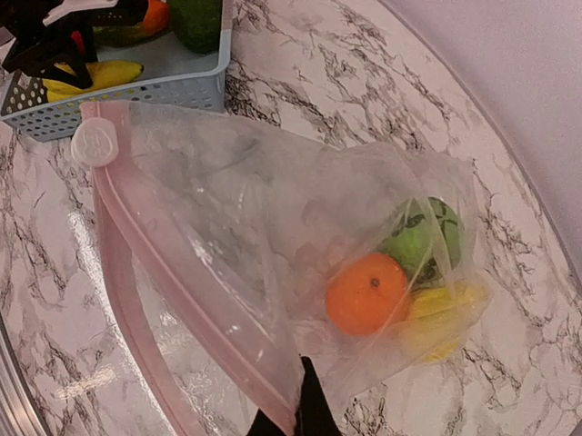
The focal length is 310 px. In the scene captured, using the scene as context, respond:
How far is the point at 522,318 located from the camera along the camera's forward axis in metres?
0.301

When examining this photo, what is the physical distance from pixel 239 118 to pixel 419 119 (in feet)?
0.737

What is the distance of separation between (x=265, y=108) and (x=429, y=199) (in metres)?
0.217

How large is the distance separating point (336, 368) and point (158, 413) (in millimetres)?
189

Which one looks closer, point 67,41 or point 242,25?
point 67,41

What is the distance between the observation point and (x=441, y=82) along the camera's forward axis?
38.2 centimetres

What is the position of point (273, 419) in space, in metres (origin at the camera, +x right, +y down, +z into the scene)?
(-0.002, 0.047, 0.062)

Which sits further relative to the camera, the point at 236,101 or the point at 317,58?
the point at 317,58

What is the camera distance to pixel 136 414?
258 millimetres

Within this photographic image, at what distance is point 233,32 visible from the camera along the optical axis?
0.385m

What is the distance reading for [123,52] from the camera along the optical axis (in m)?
0.368

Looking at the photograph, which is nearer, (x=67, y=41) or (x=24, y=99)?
(x=67, y=41)

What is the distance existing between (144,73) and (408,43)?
383 millimetres

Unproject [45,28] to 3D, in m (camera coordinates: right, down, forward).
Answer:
(-0.215, -0.169, 0.190)

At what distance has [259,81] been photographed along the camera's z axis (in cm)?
36.3

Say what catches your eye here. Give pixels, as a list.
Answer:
- pinkish zipper (174, 282)
- striped green melon (423, 238)
- yellow fruit (441, 313)

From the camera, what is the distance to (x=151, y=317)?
0.938 feet

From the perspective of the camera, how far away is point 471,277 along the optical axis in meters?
0.311
